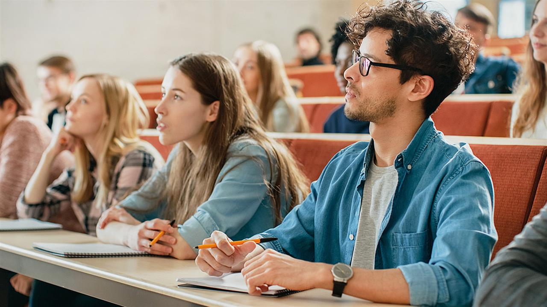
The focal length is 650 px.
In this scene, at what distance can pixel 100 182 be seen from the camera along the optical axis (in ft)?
7.73

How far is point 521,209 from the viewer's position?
1.52 meters

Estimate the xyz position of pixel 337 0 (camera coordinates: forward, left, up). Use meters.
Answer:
(7.96, -0.79, 1.89)

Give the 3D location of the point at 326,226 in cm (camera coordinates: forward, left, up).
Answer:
(148, -12, -17)

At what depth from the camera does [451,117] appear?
105 inches

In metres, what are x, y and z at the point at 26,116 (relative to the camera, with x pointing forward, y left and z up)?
(2.89, 1.11, 0.17)

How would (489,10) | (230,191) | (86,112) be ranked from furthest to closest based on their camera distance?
(489,10), (86,112), (230,191)

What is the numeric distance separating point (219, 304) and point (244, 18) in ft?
21.5

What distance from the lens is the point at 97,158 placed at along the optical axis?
2436mm

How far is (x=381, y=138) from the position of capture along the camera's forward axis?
1.41 m

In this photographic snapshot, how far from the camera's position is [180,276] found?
143cm

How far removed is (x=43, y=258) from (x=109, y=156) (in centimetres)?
81

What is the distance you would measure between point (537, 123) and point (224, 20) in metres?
5.19

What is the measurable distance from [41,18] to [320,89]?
9.09 ft

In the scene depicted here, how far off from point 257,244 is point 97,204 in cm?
107

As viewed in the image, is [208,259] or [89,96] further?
[89,96]

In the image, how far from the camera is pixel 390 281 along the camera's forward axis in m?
1.12

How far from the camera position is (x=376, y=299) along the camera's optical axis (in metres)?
1.13

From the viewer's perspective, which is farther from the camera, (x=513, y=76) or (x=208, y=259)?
(x=513, y=76)

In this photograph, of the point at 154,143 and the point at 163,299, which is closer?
the point at 163,299

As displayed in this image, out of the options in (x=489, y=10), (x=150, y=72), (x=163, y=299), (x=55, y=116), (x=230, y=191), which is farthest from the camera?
(x=489, y=10)

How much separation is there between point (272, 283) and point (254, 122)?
92cm

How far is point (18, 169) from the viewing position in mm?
2650
